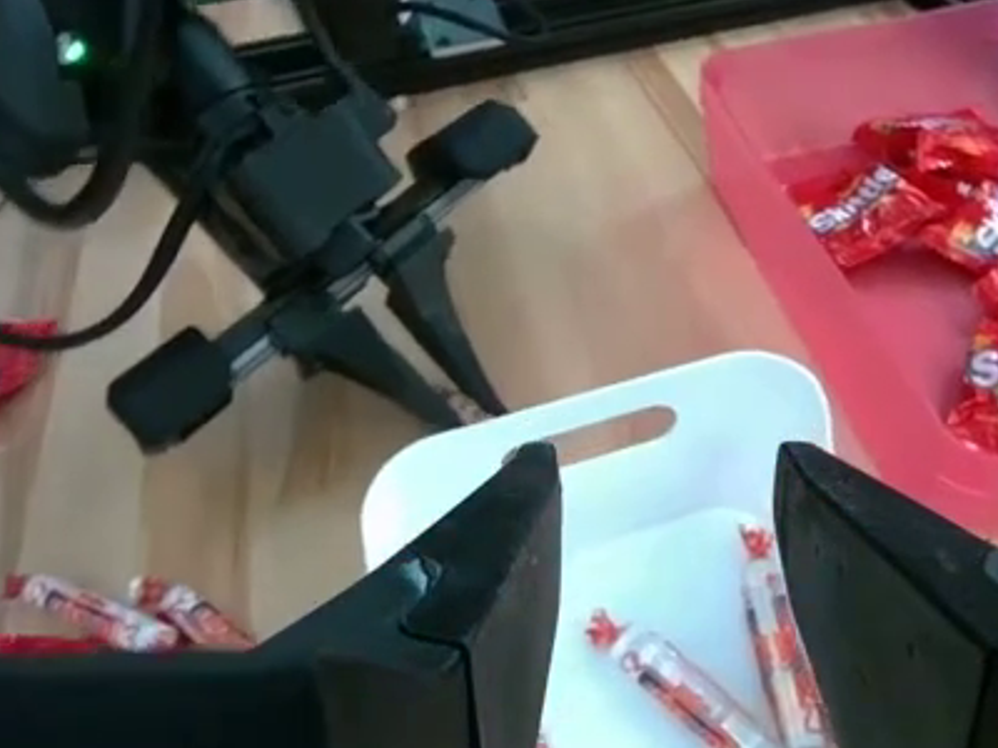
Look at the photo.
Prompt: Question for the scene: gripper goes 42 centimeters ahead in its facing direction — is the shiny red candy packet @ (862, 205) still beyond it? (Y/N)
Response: N

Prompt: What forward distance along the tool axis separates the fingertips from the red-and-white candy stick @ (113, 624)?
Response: about 12.8 centimeters

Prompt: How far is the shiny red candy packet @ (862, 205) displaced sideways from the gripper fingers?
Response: right by 11.1 centimeters

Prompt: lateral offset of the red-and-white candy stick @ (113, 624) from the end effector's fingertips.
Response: left by 18.1 centimeters

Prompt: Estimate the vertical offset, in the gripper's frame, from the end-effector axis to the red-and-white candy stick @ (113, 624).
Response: down by 12.9 centimeters

